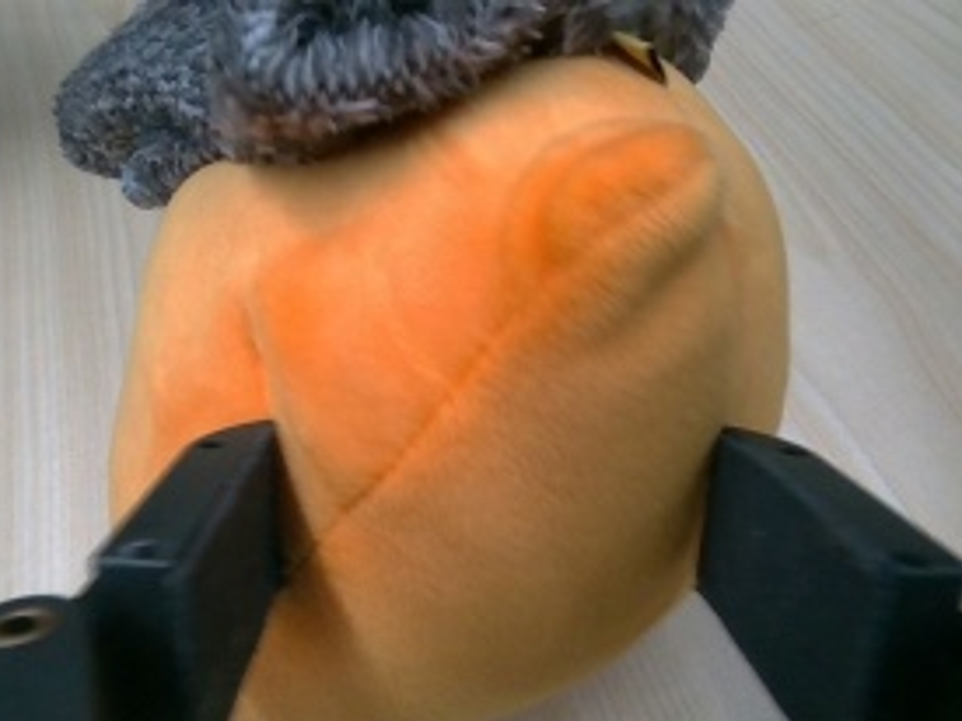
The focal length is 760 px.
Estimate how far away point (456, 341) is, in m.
0.080
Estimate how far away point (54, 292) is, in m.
0.243
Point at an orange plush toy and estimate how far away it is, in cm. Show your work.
Location: (481, 295)
Edge pixels: (372, 139), (552, 691)
Span in pixels = √((552 - 372)² + (691 - 139)²) = 581 px
Physical span ≈ 7.9 cm
Distance = focal length × physical span / span in pixels = 760 × 7.9 / 581 = 10.3 cm
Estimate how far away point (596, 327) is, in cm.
7.9
